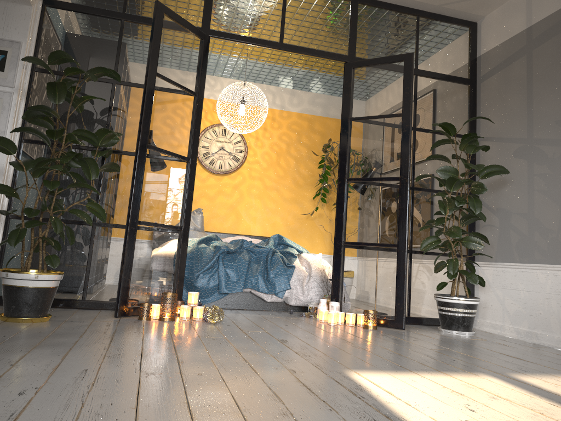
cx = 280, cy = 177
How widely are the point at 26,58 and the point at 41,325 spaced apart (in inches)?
65.5

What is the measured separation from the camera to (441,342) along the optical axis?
3362 mm

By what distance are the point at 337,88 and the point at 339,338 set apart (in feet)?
14.8

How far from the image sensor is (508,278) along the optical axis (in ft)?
13.4

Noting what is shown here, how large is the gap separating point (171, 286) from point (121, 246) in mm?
495

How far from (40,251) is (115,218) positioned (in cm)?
79

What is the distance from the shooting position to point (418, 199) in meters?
4.48

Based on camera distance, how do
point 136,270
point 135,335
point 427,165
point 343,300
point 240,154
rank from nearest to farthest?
1. point 135,335
2. point 136,270
3. point 343,300
4. point 427,165
5. point 240,154

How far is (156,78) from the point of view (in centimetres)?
361

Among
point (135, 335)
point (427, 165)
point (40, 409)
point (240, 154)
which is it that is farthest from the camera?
point (240, 154)

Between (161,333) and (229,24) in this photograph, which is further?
(229,24)

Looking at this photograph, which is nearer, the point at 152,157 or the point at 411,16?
the point at 152,157

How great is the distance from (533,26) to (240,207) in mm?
4124

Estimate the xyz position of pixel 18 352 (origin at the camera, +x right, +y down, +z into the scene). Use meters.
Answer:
(-1.13, 0.75, 2.09)

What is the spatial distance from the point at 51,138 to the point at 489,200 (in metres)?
3.66

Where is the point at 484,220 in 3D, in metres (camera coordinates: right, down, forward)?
(1.67, 0.35, 3.97)

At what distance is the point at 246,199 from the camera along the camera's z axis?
677 centimetres

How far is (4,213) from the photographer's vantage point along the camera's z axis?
10.2 ft

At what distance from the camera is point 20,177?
11.9 ft

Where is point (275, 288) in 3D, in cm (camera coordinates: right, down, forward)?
(-4, 99, 435)

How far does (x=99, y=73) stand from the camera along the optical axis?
336 centimetres

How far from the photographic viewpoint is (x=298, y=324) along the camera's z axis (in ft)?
12.2

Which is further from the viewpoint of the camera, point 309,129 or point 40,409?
point 309,129
